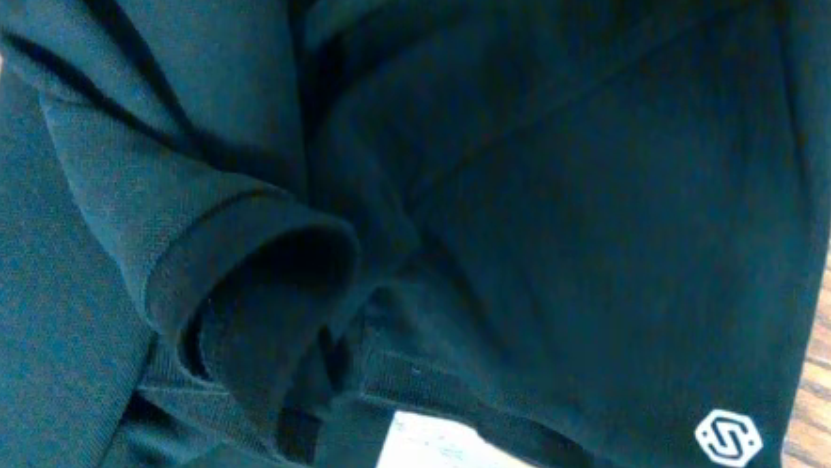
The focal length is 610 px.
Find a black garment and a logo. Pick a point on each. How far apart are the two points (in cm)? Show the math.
Black garment: pixel (429, 185), depth ~ 17.7 cm
Logo: pixel (724, 433), depth ~ 18.9 cm
Difference across the image ~ 11.8 cm
Depth difference = 18.9 - 17.7 = 1.2 cm
Distance = sqrt(difference across the image**2 + depth difference**2) = sqrt(11.8**2 + 1.2**2) = 11.9 cm
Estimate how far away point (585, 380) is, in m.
0.18
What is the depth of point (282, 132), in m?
0.14
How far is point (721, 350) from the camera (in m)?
0.19
